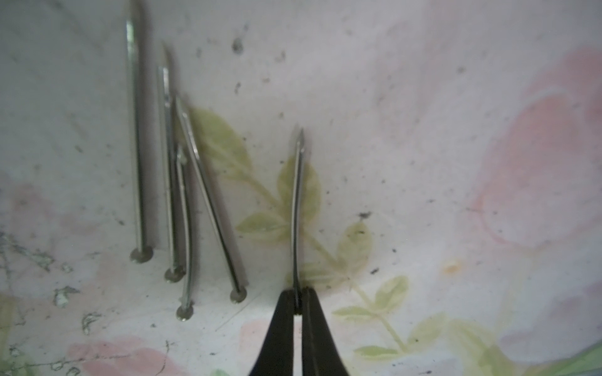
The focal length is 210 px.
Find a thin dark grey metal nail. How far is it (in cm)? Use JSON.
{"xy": [174, 273], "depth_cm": 8.3}
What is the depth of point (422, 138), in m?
0.062
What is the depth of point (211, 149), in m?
0.063
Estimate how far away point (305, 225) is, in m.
0.077
